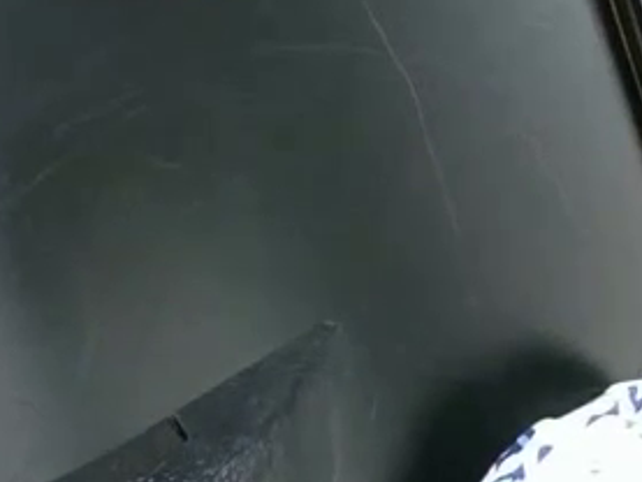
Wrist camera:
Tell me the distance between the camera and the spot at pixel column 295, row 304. 31.7 centimeters
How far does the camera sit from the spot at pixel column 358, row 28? 31.3 centimeters
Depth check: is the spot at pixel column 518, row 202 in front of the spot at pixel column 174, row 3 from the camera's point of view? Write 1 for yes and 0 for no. 0
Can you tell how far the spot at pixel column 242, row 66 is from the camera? 30.1 centimeters
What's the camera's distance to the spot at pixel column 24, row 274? 28.5 centimeters
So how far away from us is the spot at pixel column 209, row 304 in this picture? 30.6 centimeters
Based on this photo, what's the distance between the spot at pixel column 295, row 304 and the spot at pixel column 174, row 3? 12.3 centimeters
